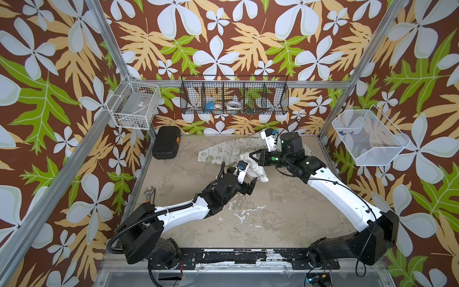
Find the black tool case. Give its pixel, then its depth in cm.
(167, 140), 112.4 cm
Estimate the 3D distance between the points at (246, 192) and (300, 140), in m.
0.306
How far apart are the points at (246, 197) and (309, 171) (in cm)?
47.8
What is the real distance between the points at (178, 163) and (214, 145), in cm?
25.4
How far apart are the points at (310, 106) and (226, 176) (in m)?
0.803
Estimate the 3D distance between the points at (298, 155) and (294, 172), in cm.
6.2
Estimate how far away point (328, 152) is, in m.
1.203
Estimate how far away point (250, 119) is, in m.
1.176
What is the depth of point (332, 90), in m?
1.009
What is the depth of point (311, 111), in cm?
111.8
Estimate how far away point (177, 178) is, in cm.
102.0
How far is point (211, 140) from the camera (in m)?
1.211
